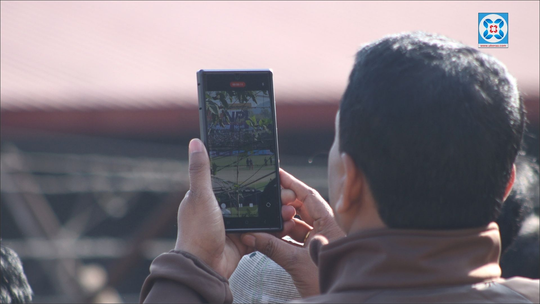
In real life, the smartphone is about 16 centimetres long.
To grasp the smartphone, the gripper must open about 7 centimetres.
The z-distance from the camera to the smartphone is 84 centimetres.
